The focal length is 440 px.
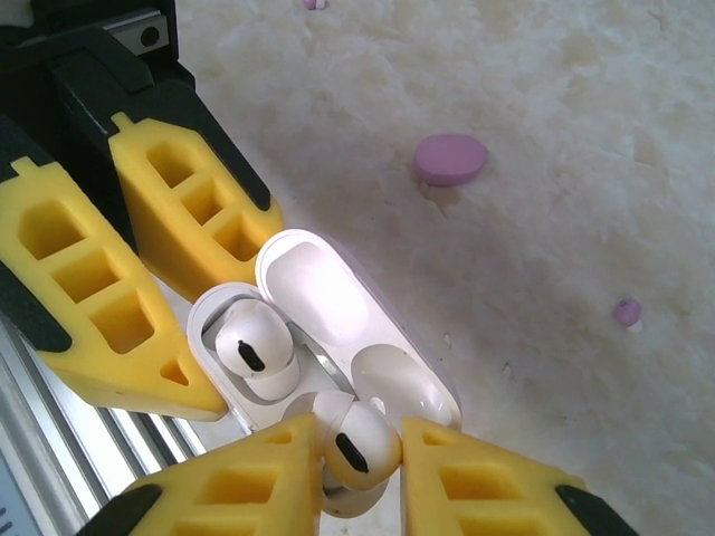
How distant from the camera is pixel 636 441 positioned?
322mm

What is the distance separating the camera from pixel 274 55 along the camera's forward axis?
0.44 meters

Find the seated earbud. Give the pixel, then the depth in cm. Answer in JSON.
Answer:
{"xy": [255, 348], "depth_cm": 8.7}

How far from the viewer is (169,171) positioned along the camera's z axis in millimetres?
112

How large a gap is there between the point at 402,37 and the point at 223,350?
0.44m

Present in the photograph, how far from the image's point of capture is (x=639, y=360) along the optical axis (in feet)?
1.12

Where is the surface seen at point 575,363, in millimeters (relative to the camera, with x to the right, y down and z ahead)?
(170, 71, 340)

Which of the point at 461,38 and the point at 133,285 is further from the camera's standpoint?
the point at 461,38

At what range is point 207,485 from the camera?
0.07 metres

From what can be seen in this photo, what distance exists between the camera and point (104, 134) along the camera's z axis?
10.4 centimetres

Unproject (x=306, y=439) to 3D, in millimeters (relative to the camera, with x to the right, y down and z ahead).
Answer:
(-9, 30, 79)

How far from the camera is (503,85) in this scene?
1.390 feet

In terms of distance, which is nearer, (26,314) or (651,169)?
(26,314)

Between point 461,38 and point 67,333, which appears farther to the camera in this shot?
point 461,38

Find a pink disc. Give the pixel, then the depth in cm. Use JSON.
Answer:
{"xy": [450, 158], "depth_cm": 37.1}

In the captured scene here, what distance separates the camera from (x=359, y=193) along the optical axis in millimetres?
388

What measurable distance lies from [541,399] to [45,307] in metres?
0.33

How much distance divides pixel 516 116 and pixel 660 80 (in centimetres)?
15.1

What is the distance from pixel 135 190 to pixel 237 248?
0.03 metres
